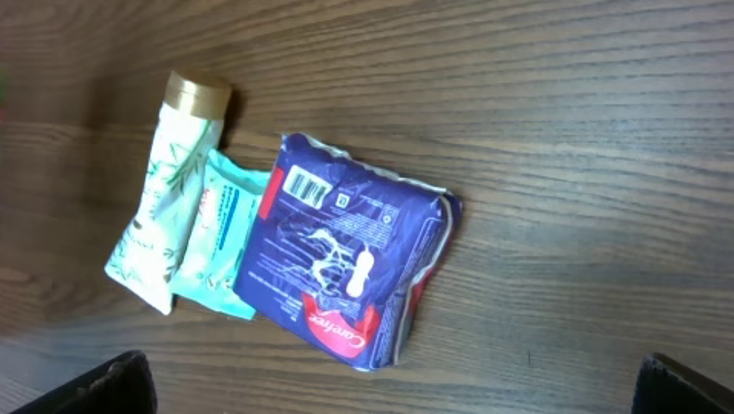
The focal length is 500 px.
Question: Tell me the distance from the viewpoint to the spot at (31, 226).
[A] 336 mm
[B] 898 mm
[C] 549 mm
Answer: C

Question: Guess how far the spot at (368, 315) is from the lens.
[A] 320 mm
[B] 151 mm
Answer: A

Question: Can you tell how far the spot at (639, 187) is from the camera?
[A] 207 mm
[B] 298 mm
[C] 143 mm
[D] 99 mm
Answer: B

Question: Range to the spot at (138, 315)?
[A] 481 mm
[B] 745 mm
Answer: A

Question: How much distance lies between the spot at (380, 287) and the spot at (31, 226), point to point?
[A] 439 mm
[B] 947 mm
Answer: A

Question: Is the spot at (380, 287) out past 200 mm from the camera?
[A] Yes
[B] No
Answer: A

